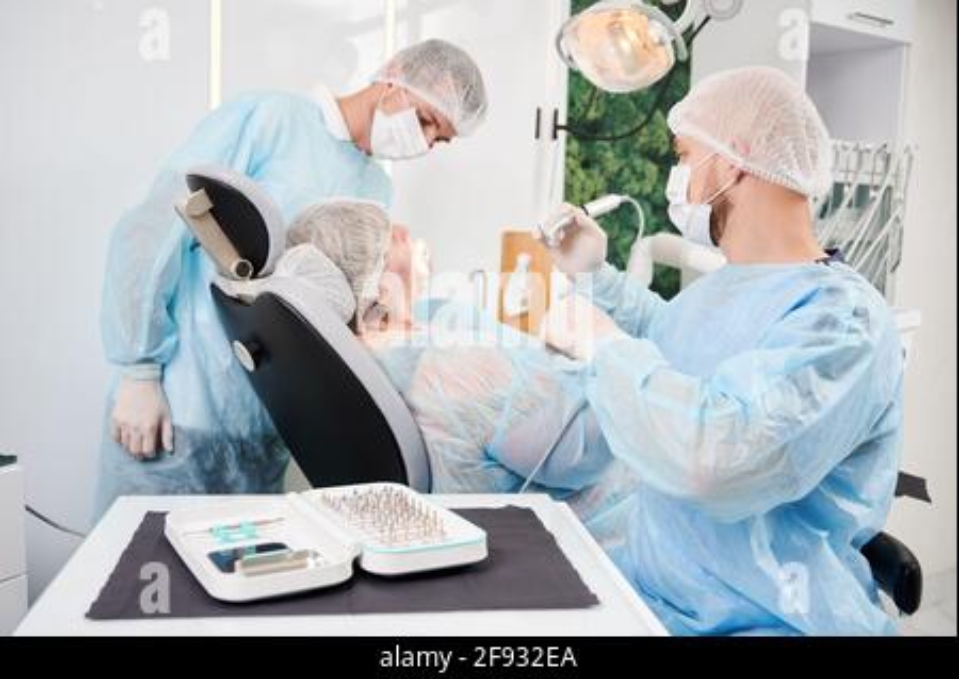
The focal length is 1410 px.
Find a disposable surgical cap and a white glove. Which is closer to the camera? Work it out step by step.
Disposable surgical cap: at (759, 126), depth ~ 185.5 cm
White glove: at (578, 328), depth ~ 207.9 cm
Compare the depths: 185.5 < 207.9
Answer: disposable surgical cap
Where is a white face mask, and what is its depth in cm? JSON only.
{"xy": [691, 211], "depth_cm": 192.2}
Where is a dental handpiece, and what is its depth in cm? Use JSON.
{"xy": [589, 209], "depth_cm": 208.3}
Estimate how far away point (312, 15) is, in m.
2.031
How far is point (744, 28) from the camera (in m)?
2.040
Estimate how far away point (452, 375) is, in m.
2.071
